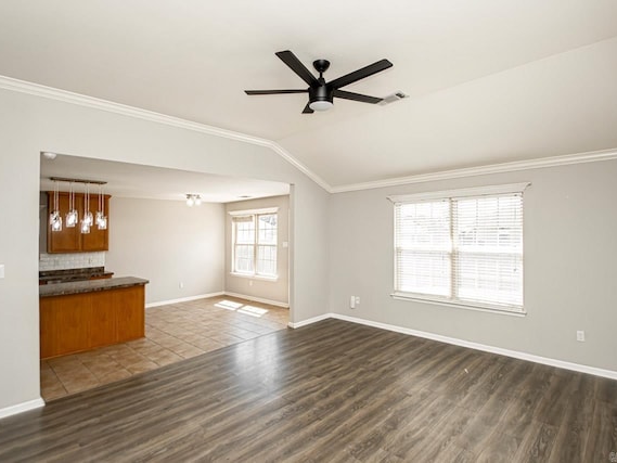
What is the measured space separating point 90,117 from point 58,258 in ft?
13.5

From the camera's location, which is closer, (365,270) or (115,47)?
(115,47)

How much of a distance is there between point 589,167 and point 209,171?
4554mm

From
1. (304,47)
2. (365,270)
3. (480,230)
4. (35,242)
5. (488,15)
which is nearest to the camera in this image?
(488,15)

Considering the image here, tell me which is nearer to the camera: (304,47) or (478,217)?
(304,47)

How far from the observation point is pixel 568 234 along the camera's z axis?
378cm

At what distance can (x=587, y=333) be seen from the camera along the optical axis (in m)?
3.64

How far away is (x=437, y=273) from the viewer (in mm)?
4913

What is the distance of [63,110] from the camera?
10.7 feet

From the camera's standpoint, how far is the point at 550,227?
390 cm

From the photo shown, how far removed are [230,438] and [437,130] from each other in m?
3.78

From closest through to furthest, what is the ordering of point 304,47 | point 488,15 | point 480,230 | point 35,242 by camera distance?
1. point 488,15
2. point 304,47
3. point 35,242
4. point 480,230

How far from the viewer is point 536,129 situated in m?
3.48

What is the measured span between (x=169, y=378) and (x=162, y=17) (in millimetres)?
3389

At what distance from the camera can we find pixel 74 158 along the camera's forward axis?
3557 mm

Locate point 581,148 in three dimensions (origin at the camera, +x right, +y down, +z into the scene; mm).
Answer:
(3030, -925, 3578)

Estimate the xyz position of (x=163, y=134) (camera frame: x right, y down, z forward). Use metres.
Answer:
(-1.71, -1.14, 3.94)

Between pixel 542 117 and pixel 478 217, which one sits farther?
pixel 478 217

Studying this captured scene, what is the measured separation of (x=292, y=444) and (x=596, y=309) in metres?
3.59

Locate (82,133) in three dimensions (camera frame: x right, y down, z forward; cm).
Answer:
(-226, -98, 337)

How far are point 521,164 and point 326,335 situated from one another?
141 inches

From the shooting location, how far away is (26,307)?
10.1 feet

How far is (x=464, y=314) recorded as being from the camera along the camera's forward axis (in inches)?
180
